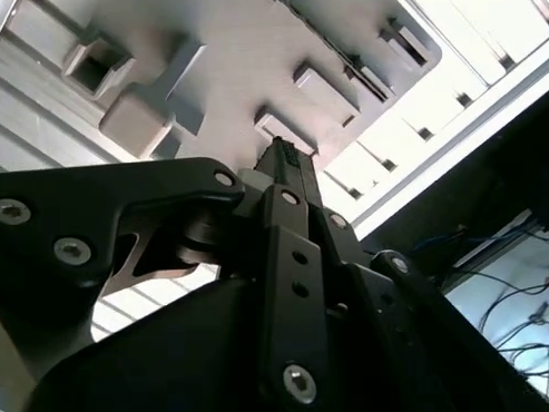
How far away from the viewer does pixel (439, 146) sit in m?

0.380

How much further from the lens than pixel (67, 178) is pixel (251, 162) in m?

0.292

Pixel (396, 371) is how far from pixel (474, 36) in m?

0.323

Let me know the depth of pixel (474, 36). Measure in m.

0.330

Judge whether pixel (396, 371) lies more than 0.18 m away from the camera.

no

